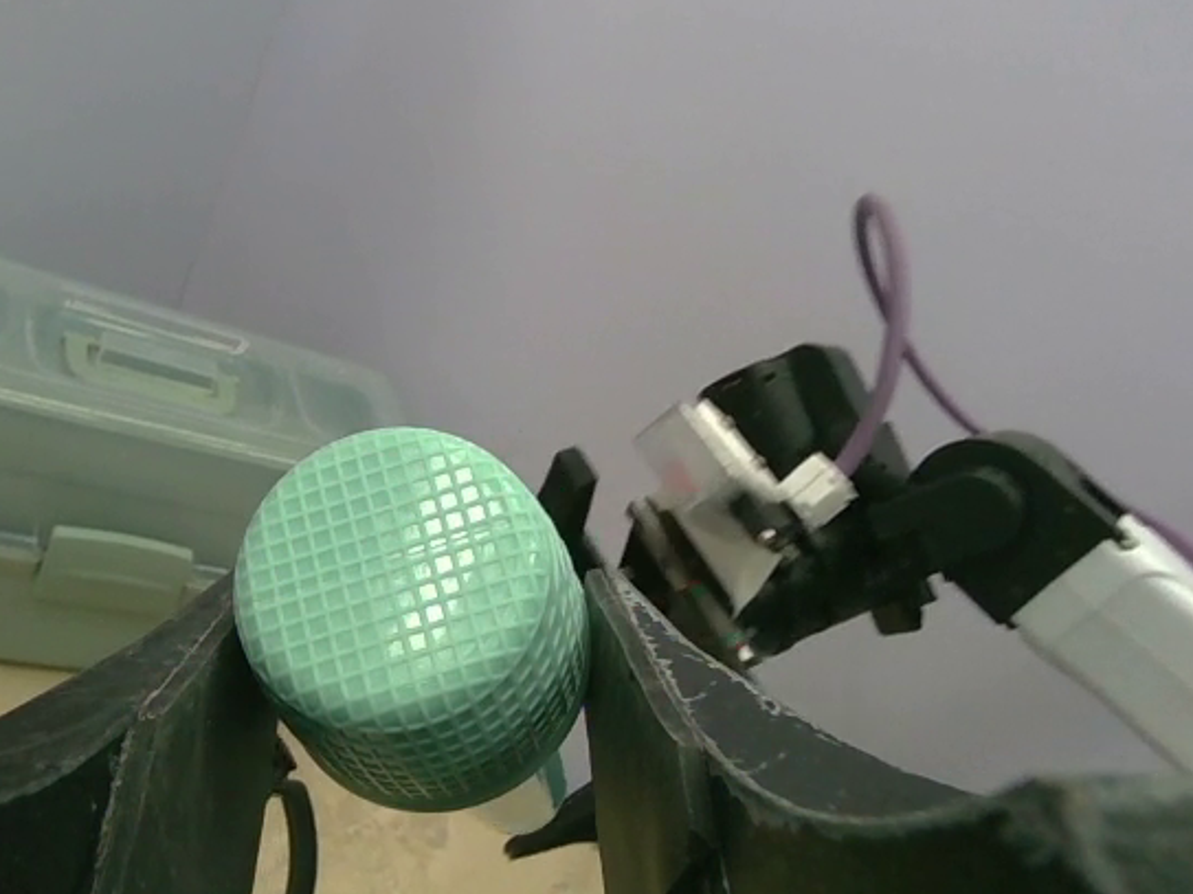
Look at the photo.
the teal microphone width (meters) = 0.04
